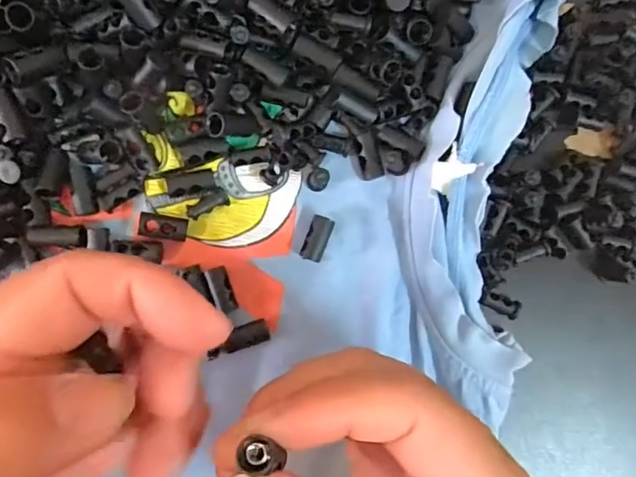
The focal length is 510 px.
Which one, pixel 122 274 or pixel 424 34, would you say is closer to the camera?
pixel 122 274

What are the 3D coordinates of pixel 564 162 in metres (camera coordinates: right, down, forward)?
(0.104, -0.032, 0.213)

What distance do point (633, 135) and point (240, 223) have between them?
0.562ft

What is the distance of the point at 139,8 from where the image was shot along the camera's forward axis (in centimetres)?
17.4

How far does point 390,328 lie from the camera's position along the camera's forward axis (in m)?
0.205

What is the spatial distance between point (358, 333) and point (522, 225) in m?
0.082

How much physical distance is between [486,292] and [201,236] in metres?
0.119

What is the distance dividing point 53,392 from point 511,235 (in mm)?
173

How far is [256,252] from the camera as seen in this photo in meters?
0.201

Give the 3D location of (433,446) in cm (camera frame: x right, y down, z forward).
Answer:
(2.8, 5.0, 12.3)

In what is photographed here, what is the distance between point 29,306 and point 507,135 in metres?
0.174

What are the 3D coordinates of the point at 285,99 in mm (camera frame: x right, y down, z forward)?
(-12, -54, 198)

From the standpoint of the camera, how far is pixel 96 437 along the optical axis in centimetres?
11.5

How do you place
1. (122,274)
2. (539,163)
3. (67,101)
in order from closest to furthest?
1. (122,274)
2. (67,101)
3. (539,163)

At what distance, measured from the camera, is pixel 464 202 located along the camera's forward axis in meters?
0.205

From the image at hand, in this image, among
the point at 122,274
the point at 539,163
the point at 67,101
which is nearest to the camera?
the point at 122,274

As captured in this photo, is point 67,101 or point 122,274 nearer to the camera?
point 122,274

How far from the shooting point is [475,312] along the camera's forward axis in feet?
0.674

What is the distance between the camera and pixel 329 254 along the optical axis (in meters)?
0.204

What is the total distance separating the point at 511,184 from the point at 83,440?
6.85 inches

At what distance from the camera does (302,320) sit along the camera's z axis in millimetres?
201

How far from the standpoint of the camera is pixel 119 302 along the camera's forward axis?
0.122 meters

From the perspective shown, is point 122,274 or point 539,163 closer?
point 122,274
